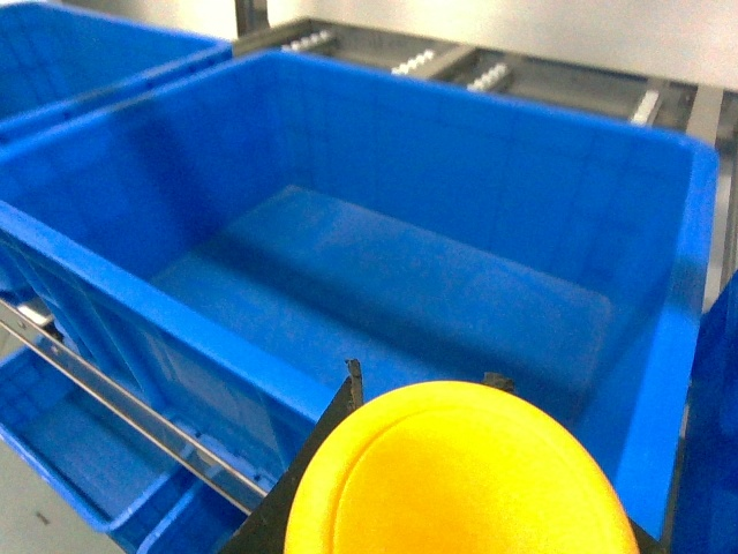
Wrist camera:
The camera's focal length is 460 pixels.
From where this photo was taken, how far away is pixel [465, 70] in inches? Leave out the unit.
38.0
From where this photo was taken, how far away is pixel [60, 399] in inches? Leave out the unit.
37.5
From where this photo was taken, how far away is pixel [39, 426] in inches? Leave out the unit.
35.8
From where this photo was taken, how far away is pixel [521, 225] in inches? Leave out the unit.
17.2
